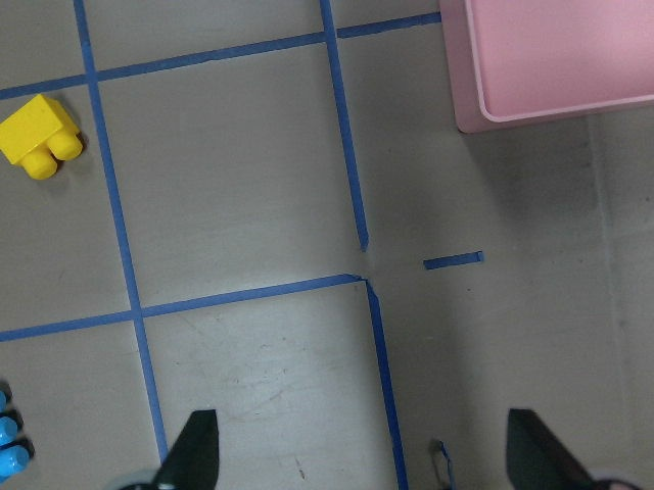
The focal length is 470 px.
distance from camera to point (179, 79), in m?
0.47 m, roughly.
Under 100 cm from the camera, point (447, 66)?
yes
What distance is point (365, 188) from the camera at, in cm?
Close to 47 cm.
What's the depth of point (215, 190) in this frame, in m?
Roughly 0.48 m from the viewpoint.
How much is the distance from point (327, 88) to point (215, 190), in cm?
Straight line: 15 cm.
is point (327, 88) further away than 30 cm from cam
yes
